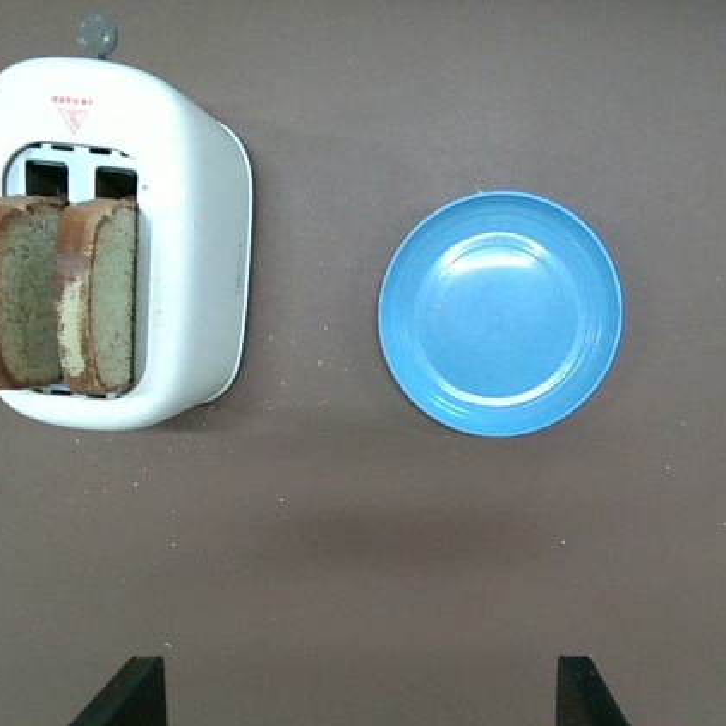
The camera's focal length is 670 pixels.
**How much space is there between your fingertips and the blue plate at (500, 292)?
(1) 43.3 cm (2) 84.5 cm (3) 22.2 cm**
(1)

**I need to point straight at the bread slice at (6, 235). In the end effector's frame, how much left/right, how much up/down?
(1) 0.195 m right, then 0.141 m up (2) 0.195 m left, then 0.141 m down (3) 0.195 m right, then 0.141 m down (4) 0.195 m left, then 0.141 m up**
(4)

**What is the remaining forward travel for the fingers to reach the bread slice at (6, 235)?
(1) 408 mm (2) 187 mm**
(2)

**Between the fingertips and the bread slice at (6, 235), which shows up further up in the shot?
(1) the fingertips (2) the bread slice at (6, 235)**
(2)

